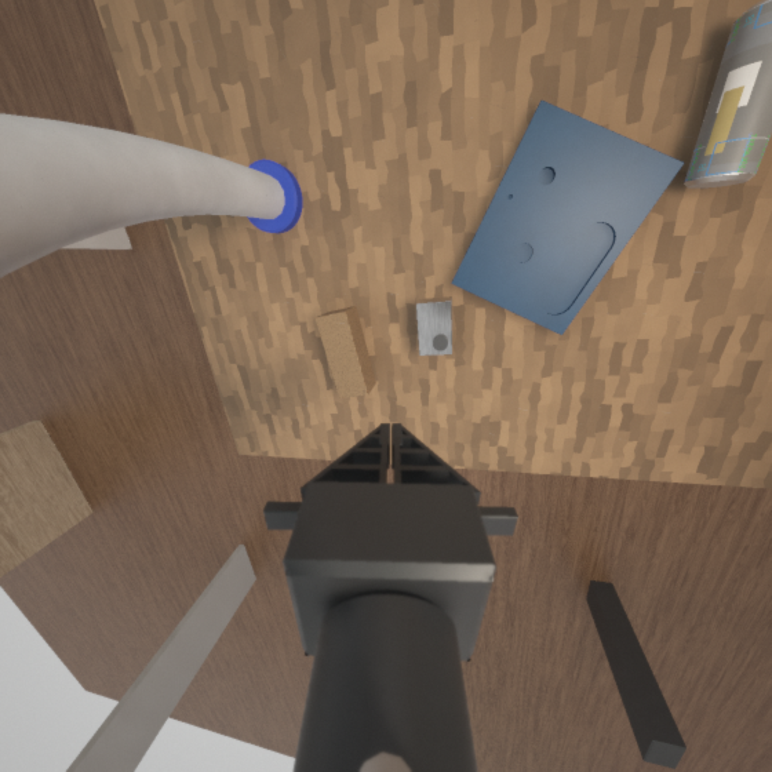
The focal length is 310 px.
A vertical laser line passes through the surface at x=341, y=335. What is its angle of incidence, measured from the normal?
0 degrees

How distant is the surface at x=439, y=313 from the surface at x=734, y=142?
31.7 centimetres

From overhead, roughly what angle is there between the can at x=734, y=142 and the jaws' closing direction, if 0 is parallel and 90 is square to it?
89 degrees

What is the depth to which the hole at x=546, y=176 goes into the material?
0.8 centimetres

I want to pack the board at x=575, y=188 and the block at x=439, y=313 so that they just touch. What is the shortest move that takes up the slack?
1.7 centimetres

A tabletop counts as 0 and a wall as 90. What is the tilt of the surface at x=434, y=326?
0 degrees

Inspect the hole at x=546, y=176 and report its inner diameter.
1.8 centimetres

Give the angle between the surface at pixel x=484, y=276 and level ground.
0 degrees

